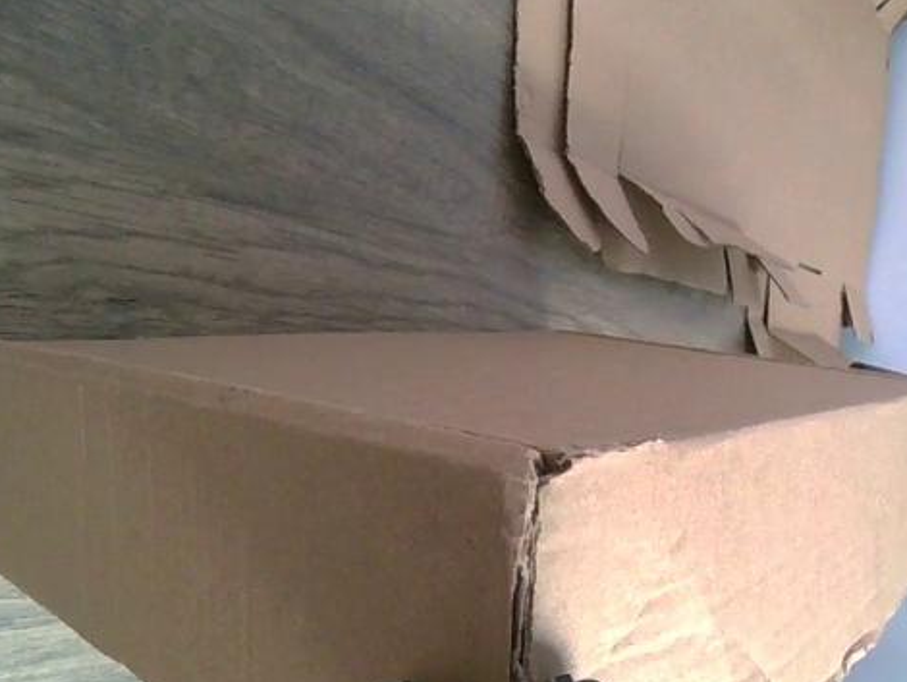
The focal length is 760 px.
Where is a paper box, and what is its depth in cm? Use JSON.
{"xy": [288, 522], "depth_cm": 11.0}
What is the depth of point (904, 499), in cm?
22.2
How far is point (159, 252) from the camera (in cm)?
23.3
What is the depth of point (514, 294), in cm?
36.9
